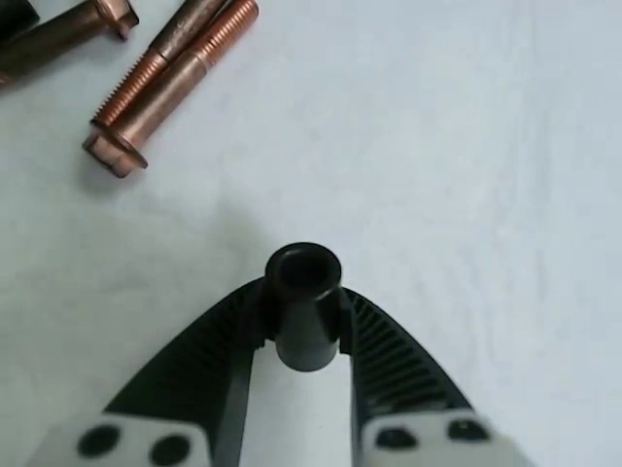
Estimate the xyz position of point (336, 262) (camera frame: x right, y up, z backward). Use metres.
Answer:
(0.004, -0.007, -0.112)

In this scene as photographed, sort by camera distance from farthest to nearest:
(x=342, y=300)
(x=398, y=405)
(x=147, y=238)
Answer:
(x=147, y=238), (x=342, y=300), (x=398, y=405)

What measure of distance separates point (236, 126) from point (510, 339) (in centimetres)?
11.8

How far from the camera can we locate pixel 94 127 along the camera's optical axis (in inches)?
5.71

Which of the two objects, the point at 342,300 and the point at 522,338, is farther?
the point at 522,338

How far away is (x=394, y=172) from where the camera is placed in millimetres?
152

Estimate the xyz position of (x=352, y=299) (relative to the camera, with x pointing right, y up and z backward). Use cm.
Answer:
(0.9, -1.8, -12.4)

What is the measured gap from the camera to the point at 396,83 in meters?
0.156

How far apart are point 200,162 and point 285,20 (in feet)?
0.193

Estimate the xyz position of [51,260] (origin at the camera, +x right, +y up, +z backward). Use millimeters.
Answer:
(-85, -8, -139)

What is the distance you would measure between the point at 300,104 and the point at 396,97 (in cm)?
3.4

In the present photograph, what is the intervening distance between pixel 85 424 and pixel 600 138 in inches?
7.04

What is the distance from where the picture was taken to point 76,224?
141mm

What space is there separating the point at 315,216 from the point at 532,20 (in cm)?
11.0

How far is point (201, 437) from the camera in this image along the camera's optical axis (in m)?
0.074

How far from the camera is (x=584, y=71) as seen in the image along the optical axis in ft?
0.534

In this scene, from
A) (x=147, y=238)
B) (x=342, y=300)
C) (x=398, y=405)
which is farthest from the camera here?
(x=147, y=238)

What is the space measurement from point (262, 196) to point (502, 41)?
10.5cm

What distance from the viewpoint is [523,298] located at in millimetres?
151

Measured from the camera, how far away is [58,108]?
0.145 meters

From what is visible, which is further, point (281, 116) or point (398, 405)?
point (281, 116)

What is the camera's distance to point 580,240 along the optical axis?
0.509 feet

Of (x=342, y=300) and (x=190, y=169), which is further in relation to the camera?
(x=190, y=169)
